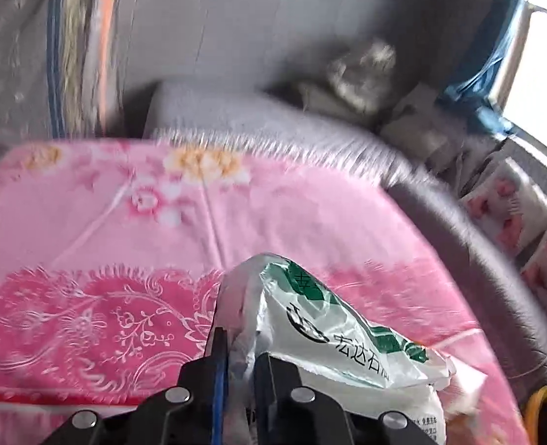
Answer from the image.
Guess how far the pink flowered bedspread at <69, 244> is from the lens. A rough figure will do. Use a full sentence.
The estimated depth of the pink flowered bedspread at <69, 244> from the camera is 24 centimetres.
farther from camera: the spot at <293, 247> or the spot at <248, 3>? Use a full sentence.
Between the spot at <293, 247> and the spot at <248, 3>, the more distant from the lens is the spot at <248, 3>.
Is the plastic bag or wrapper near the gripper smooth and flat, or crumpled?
It is crumpled and bent.
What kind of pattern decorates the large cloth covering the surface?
It has a pattern of flowers and swirling, lacy scrolls.
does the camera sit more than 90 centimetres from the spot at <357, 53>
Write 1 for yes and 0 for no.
1
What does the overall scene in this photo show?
A black gripper is in front of a crumpled white and green plastic bag or wrapper with dark printed writing. Behind it is a wide surface covered with a pink floral cloth, and grey padded seating with cushions runs along the back and right side. A window with a blue curtain is at the upper right.
